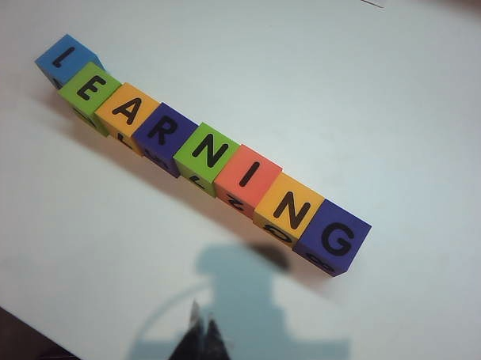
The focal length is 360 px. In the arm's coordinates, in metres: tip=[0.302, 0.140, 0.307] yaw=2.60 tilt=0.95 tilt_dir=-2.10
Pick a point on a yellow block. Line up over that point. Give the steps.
Yellow block: pixel (289, 205)
Going straight down, the gripper lands at: (234, 337)
Offset right in the picture: about 0.051 m
Offset up in the picture: about 0.118 m
Picture right, in the arm's axes = (cos(yaw), sin(yaw)) = (cos(2.60), sin(2.60)) = (-0.857, 0.516)
Picture up, in the arm's axes = (-sin(yaw), cos(yaw)) = (-0.516, -0.857)
Move = offset right * picture right + offset up * picture up = 0.051 * (-0.857, 0.516) + 0.118 * (-0.516, -0.857) = (-0.105, -0.075) m
Goal = tip + move = (0.302, 0.140) + (-0.105, -0.075) = (0.197, 0.065) m
Distance to move = sqrt((-0.105)^2 + (-0.075)^2) = 0.129 m
Lined up to begin with (within 0.02 m)? 0.129 >= 0.02, so no
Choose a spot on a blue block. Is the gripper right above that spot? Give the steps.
Blue block: pixel (67, 55)
Going straight down, the gripper lands at: (234, 337)
Offset right in the picture: about -0.194 m
Offset up in the picture: about 0.290 m
Picture right, in the arm's axes = (cos(yaw), sin(yaw)) = (cos(2.60), sin(2.60)) = (-0.857, 0.516)
Picture up, in the arm's axes = (-sin(yaw), cos(yaw)) = (-0.516, -0.857)
Move = offset right * picture right + offset up * picture up = -0.194 * (-0.857, 0.516) + 0.290 * (-0.516, -0.857) = (0.017, -0.349) m
Goal = tip + move = (0.302, 0.140) + (0.017, -0.349) = (0.319, -0.209) m
Distance to move = sqrt(0.017^2 + (-0.349)^2) = 0.349 m
Lined up (within 0.02 m)? 0.349 >= 0.02, so no
